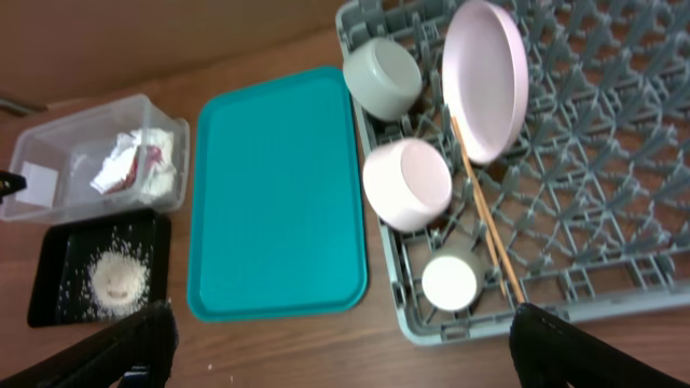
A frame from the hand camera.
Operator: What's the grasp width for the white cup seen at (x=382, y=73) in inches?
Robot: 4.1
